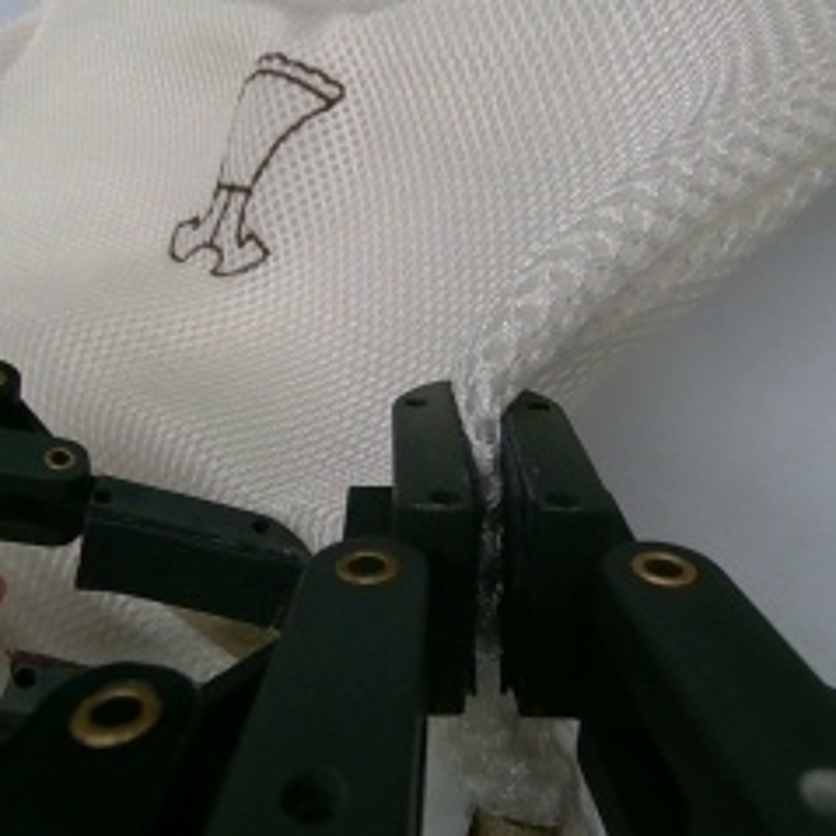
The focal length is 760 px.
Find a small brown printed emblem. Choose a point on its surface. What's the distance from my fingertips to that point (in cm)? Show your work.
Where the fingertips would meet: pixel (463, 477), depth ≈ 11.2 cm
Small brown printed emblem: pixel (243, 166), depth ≈ 24.1 cm
Forward = object depth - fingertip depth = 24.1 - 11.2 = 12.9 cm
Right of the fingertips ≈ -6.0 cm
Down from the fingertips ≈ -9.0 cm
Straight-line distance = √(forward² + right² + down²) = √(12.9² + (-6.0)² + (-9.0)²) = 16.8 cm
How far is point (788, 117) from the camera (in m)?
0.12
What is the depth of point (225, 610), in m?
0.13
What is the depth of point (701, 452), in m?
0.17
